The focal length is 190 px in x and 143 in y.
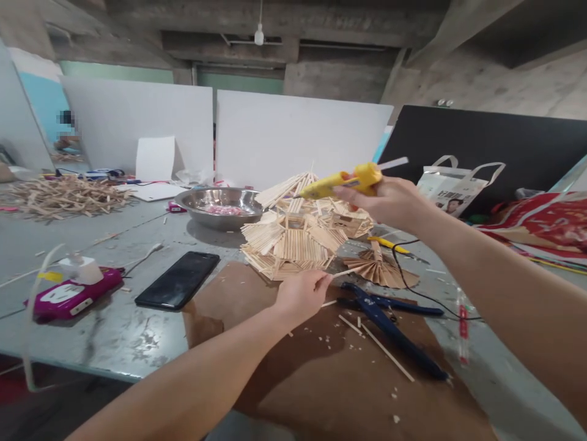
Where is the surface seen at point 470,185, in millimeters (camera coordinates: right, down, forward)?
(694, -186, 816)

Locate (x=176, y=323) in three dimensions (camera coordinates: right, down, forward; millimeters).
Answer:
(-176, 206, 282)

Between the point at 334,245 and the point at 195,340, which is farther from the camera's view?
the point at 334,245

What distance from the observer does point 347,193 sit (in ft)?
0.720

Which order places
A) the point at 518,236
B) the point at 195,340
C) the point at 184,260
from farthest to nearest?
the point at 518,236 → the point at 184,260 → the point at 195,340

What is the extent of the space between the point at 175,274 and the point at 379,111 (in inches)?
43.13

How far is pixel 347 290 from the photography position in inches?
15.66

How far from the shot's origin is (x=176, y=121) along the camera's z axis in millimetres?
918

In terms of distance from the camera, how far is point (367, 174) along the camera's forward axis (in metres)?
0.204

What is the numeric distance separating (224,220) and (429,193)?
885 mm

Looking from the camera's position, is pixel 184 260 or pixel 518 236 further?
pixel 518 236

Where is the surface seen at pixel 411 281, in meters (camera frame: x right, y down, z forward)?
(0.270, 0.186, 0.469)

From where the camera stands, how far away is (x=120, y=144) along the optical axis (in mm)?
982

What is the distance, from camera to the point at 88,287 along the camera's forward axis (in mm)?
287

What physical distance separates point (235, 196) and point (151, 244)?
1.056ft

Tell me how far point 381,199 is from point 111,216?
2.457ft

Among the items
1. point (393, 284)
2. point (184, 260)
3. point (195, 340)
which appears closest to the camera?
point (195, 340)

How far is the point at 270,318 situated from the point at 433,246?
211mm

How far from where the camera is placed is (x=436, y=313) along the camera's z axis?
38.3 centimetres

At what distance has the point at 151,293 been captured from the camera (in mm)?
317

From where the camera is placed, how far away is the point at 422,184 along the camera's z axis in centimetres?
93.9

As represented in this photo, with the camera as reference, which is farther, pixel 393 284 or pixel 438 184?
pixel 438 184

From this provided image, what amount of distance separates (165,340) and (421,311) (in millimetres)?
433
